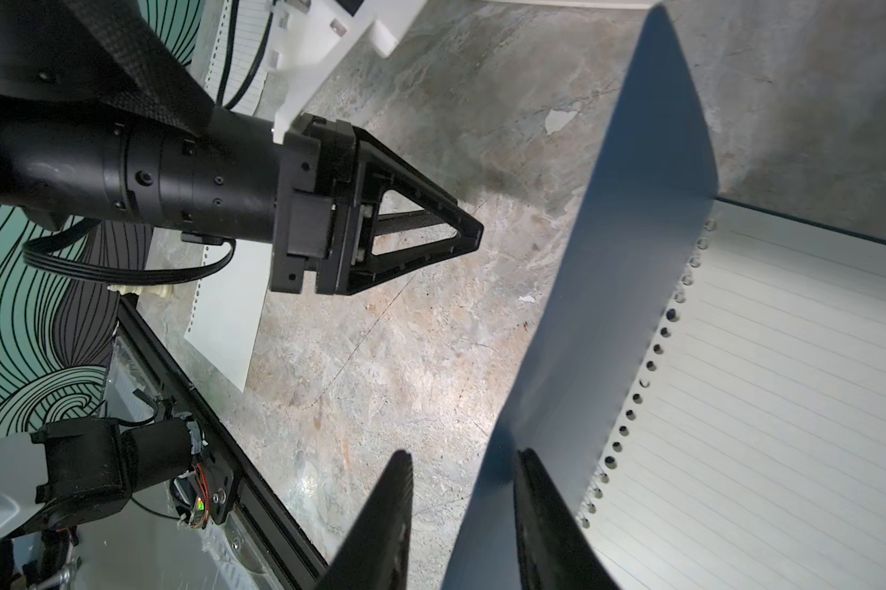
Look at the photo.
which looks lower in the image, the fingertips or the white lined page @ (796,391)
The fingertips
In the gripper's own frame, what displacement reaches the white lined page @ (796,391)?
Right 0.166 m, down 0.042 m, forward 0.070 m
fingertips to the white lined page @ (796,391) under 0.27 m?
Yes
